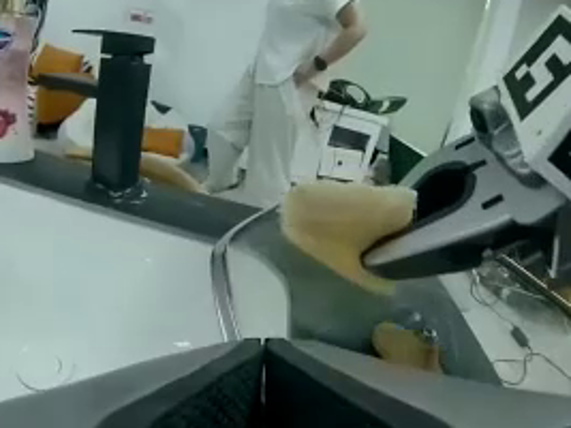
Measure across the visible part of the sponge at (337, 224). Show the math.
Actual size: about 7.1 cm
Endpoints: (280, 209), (381, 237)
Size in pixels = sqrt((381 - 280)^2 + (237 - 209)^2) = 105 px
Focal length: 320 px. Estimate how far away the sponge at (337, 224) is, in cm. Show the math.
Distance from the camera = focal length * actual size / size in pixels = 320 * 7.1 / 105 = 21.6 cm
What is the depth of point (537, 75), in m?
0.125
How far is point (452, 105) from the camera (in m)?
2.717
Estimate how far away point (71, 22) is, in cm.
280.8
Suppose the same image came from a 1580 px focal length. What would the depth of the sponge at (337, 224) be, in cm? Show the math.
Distance from the camera = focal length * actual size / size in pixels = 1580 * 7.1 / 105 = 106.8 cm
